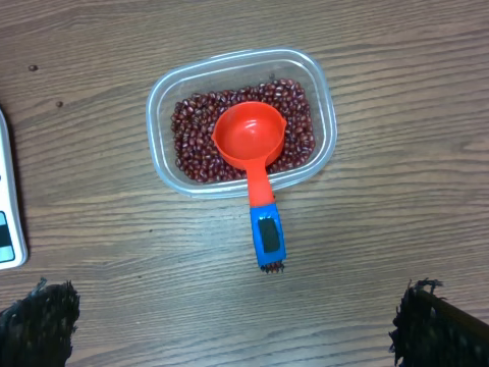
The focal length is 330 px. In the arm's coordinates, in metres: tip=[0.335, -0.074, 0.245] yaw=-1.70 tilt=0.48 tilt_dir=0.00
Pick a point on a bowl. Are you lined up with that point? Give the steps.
Bowl: at (233, 70)
Going straight down, the gripper lands at: (256, 236)
Gap right in the picture ≈ -0.020 m
Gap up in the picture ≈ 0.142 m
Picture right, in the arm's axes = (cos(yaw), sin(yaw)) = (cos(-1.70), sin(-1.70)) = (-0.129, -0.992)
Picture up, in the arm's axes = (-sin(yaw), cos(yaw)) = (0.992, -0.129)
Move = gap right · picture right + gap up · picture up = -0.020 · (-0.129, -0.992) + 0.142 · (0.992, -0.129) = (0.143, 0.002) m
Target = tip + move = (0.335, -0.074) + (0.143, 0.002) = (0.478, -0.072) m
Length of the move = √(0.143² + 0.002²) = 0.143 m
Lined up (within 0.02 m)? 0.143 ≥ 0.02, so no
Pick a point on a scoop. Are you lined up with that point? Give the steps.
Scoop: at (251, 125)
Going straight down, the gripper lands at: (256, 236)
Gap right in the picture ≈ -0.007 m
Gap up in the picture ≈ 0.098 m
Picture right, in the arm's axes = (cos(yaw), sin(yaw)) = (cos(-1.70), sin(-1.70)) = (-0.129, -0.992)
Picture up, in the arm's axes = (-sin(yaw), cos(yaw)) = (0.992, -0.129)
Move = gap right · picture right + gap up · picture up = -0.007 · (-0.129, -0.992) + 0.098 · (0.992, -0.129) = (0.098, -0.006) m
Target = tip + move = (0.335, -0.074) + (0.098, -0.006) = (0.433, -0.080) m
Length of the move = √(0.098² + (-0.006)²) = 0.098 m
Lined up (within 0.02 m)? 0.098 ≥ 0.02, so no
